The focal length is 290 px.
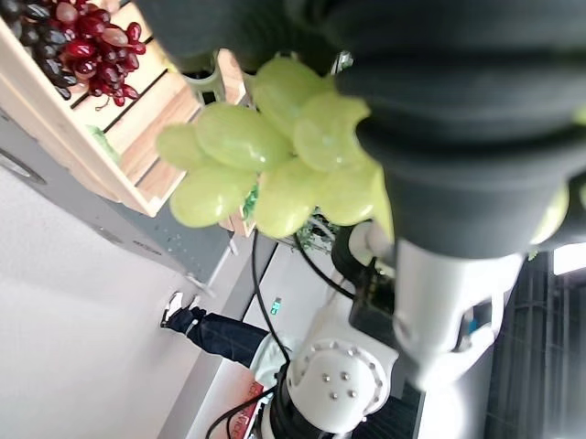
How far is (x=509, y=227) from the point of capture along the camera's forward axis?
69 millimetres

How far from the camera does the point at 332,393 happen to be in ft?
0.770

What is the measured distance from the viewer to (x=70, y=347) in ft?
4.609

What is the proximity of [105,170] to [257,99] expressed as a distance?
13.64 inches

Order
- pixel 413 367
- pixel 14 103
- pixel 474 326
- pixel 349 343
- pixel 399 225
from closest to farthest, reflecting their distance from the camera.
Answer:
pixel 399 225 → pixel 413 367 → pixel 474 326 → pixel 349 343 → pixel 14 103

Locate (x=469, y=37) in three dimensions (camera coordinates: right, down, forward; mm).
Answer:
(28, -32, 47)

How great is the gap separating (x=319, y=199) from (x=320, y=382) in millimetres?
185

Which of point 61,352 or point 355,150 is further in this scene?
point 61,352

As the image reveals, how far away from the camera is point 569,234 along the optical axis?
0.136 metres

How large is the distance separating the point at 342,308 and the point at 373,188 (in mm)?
154

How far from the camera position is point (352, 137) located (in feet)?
0.283

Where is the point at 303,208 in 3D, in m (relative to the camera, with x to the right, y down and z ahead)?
(0.002, -0.011, 0.111)

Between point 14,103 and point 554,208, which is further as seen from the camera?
point 14,103

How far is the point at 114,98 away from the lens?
1.380 ft

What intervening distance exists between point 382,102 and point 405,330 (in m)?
0.091

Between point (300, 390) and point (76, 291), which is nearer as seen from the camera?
point (300, 390)

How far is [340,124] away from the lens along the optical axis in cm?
8.6

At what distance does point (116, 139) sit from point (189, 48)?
491 mm

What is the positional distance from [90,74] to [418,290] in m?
0.446

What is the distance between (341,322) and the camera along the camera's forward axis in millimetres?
228

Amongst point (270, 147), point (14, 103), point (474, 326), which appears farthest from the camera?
point (14, 103)

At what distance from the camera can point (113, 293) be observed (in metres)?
1.563

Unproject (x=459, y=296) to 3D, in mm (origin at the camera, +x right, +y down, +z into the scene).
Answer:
(50, 19, 90)
